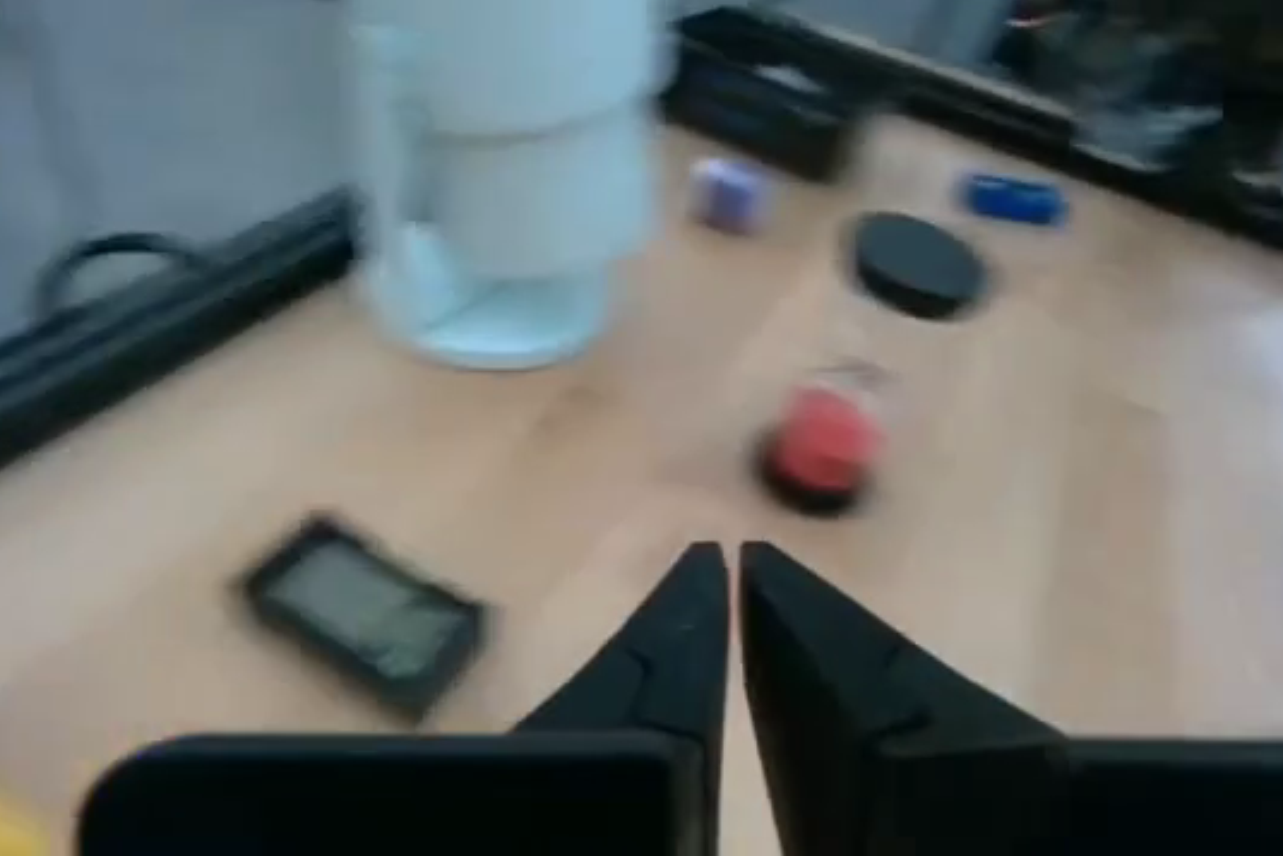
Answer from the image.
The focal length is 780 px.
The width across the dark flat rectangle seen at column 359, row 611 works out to 3.1 cm.
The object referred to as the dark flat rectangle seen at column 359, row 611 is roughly 6.0 cm long.
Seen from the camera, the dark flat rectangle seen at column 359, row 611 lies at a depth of 20.2 cm.
